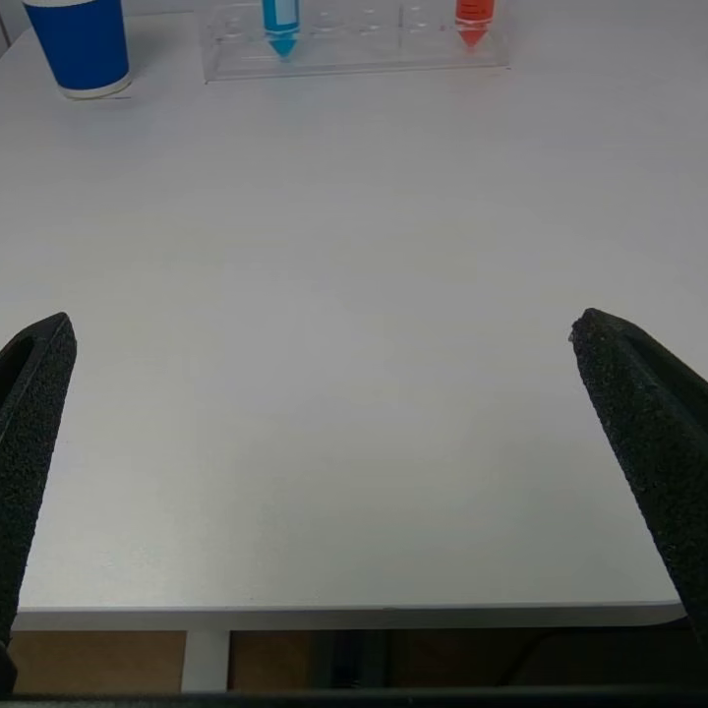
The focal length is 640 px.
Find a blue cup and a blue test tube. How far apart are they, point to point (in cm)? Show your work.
Blue cup: pixel (80, 30), depth ~ 46.2 cm
Blue test tube: pixel (281, 35), depth ~ 50.9 cm
Difference across the image ~ 14.9 cm
Depth difference = 50.9 - 46.2 = 4.7 cm
Total distance = sqrt(difference across the image**2 + depth difference**2) = sqrt(14.9**2 + 4.7**2) = 15.6 cm
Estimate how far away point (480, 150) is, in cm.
41.6
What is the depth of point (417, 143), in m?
0.43
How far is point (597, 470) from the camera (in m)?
0.24
